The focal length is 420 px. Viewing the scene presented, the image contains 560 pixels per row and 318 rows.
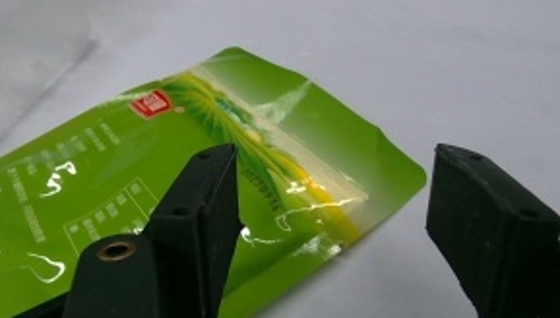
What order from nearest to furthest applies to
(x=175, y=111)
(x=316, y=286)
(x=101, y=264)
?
1. (x=101, y=264)
2. (x=316, y=286)
3. (x=175, y=111)

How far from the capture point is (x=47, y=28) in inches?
10.40

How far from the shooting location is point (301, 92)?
226mm

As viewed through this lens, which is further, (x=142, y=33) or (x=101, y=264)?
(x=142, y=33)

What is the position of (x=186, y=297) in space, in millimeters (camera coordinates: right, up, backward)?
(-17, -25, -77)

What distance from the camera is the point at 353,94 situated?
0.228 m

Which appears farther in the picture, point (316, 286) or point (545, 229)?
point (316, 286)

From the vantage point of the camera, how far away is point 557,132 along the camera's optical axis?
0.188 m

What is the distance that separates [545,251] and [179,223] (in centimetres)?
6.3

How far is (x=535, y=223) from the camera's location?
0.069 metres

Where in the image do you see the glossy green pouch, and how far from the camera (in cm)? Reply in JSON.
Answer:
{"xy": [128, 190], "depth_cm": 18.5}

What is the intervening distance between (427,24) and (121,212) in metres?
0.204

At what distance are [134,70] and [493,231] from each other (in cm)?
25.0

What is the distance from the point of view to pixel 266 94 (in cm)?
22.5

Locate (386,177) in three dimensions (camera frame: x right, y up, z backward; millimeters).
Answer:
(48, -8, -186)

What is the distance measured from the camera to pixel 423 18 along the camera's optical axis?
260mm

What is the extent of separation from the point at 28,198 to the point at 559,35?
0.933 feet

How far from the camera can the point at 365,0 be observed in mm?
284
